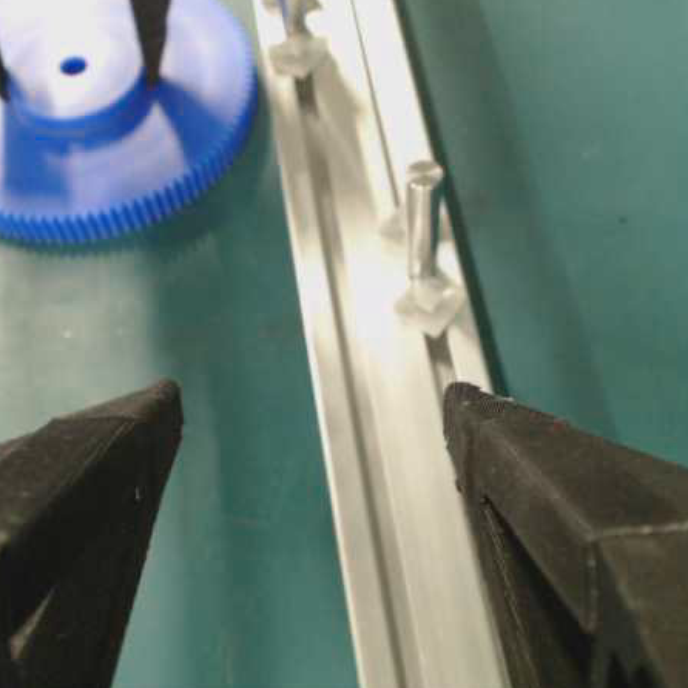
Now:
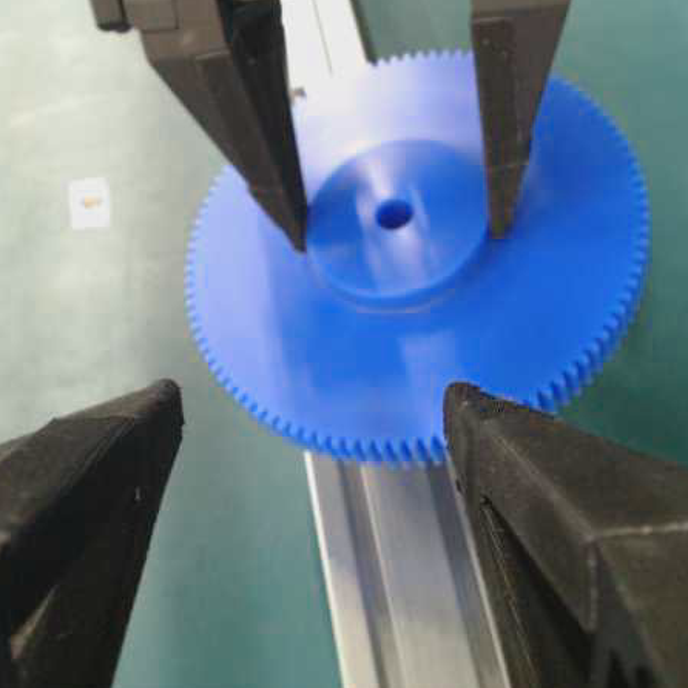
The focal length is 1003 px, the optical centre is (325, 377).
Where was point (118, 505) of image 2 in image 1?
on the gripper
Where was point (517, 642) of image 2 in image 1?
on the gripper
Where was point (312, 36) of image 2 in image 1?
out of view
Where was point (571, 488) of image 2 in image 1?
on the gripper
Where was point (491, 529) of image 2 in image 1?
on the gripper
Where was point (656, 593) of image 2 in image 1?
on the gripper
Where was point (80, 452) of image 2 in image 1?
on the gripper
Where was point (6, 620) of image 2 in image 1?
on the gripper
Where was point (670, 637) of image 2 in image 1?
on the gripper
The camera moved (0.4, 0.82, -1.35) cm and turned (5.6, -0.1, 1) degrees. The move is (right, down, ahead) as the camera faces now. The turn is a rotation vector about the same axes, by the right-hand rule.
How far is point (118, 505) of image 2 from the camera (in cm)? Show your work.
Match in image 1: it moves with the camera, so can't triangulate
Estimated depth ≈ 12.1 cm
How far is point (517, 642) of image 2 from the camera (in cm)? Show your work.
Match in image 1: it moves with the camera, so can't triangulate
Estimated depth ≈ 12.4 cm
